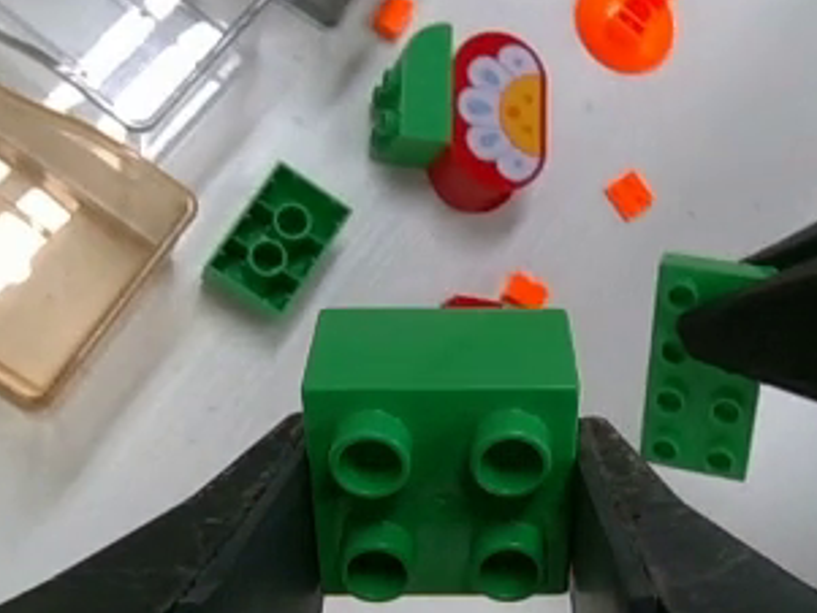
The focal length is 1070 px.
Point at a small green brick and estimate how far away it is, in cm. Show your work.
Pixel: (270, 256)
Edge pixels: (239, 217), (314, 270)
Apparent size = √((314 − 239)² + (270 − 217)²) = 92 px
True size ≈ 3.2 cm
Depth = focal length × true size / apparent size = 1070 × 3.2 / 92 = 37.2 cm
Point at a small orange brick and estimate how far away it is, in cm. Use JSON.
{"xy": [631, 199], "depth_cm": 44.4}
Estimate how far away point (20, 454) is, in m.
0.351
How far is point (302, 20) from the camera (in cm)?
41.2
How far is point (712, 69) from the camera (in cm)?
47.2
